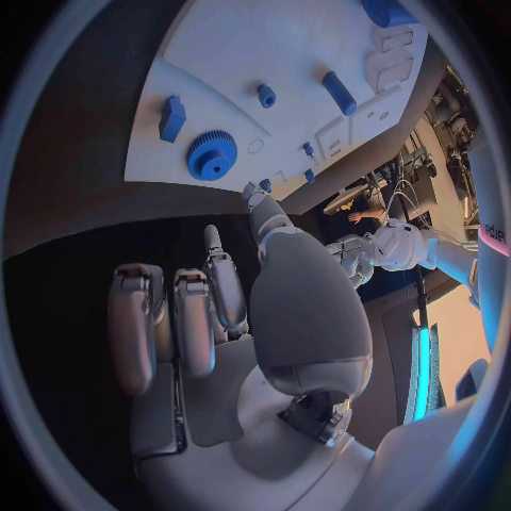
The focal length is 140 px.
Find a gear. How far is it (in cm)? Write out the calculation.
Pixel: (212, 157)
Edge pixels: (211, 131), (211, 180)
Size in the image = 180 - 131 = 49 px
Actual size ≈ 4.7 cm
Depth = focal length * actual size / size in the image = 140 * 4.7 / 49 = 13.4 cm
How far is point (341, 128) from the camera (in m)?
0.174
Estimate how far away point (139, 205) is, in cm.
16.7
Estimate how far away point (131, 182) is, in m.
0.125
